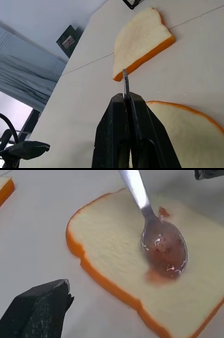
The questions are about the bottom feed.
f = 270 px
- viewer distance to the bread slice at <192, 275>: 17.4 centimetres
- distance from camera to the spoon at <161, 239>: 17.2 centimetres
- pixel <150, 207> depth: 18.2 centimetres
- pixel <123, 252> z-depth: 19.1 centimetres
